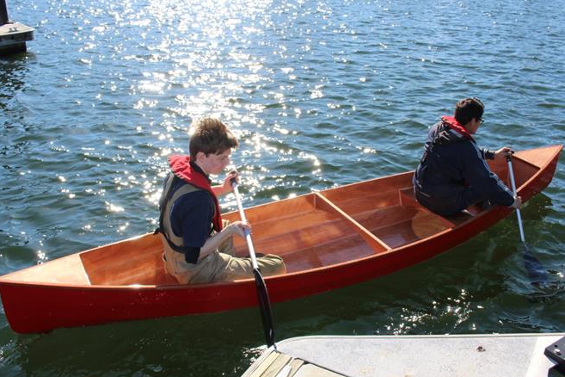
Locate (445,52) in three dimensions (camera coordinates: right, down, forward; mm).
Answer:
(5342, -4451, 17896)

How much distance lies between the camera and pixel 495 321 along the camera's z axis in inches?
244

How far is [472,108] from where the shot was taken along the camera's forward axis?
6624 millimetres

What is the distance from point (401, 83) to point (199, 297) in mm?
10639

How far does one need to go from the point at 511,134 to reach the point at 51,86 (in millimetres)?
11222

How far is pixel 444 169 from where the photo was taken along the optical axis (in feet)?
23.2

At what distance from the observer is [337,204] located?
782cm

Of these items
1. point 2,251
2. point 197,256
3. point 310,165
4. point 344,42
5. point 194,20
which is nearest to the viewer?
point 197,256

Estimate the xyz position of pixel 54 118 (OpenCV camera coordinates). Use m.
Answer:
(-4.92, -1.52, 11.90)

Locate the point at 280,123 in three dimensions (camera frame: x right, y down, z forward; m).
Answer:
(-0.04, -1.40, 11.82)

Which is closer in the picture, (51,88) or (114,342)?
(114,342)

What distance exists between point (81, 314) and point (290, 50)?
14.6 m

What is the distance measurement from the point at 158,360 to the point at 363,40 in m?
16.7

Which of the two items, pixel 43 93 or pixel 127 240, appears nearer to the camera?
pixel 127 240

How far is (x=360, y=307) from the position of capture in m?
6.36

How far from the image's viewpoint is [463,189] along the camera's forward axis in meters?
7.21

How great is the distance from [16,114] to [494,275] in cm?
1038

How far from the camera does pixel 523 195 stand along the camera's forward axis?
25.6ft

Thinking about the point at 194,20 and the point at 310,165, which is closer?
the point at 310,165

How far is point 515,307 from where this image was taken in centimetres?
644

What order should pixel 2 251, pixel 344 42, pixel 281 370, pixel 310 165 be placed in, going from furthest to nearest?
pixel 344 42
pixel 310 165
pixel 2 251
pixel 281 370

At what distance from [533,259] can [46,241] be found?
657cm

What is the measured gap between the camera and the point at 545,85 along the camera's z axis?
14204 mm
